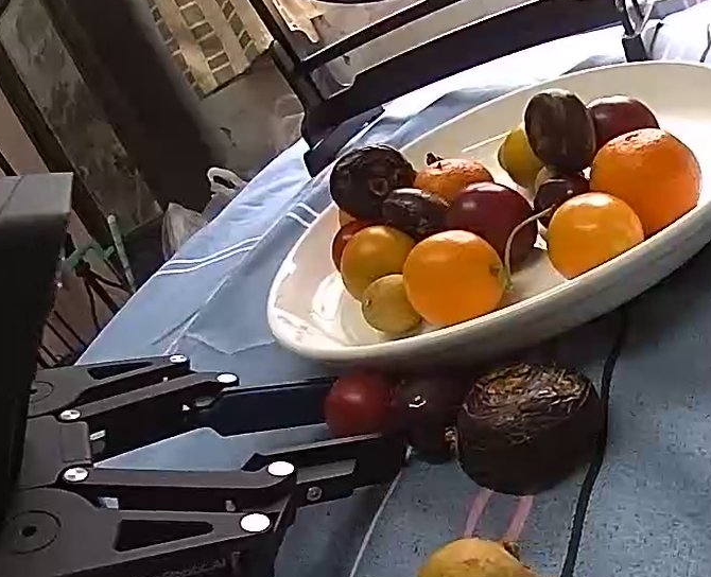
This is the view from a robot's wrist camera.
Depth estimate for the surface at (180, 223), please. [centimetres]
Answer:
It's roughly 149.7 cm from the lens.
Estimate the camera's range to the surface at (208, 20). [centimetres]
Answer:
That's 135.5 cm.
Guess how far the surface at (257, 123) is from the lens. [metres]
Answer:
Close to 1.749 m.
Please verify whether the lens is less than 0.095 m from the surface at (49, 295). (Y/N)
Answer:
N
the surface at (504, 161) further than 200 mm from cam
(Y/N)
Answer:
Y
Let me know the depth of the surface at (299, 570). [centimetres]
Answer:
Approximately 20.7 cm.
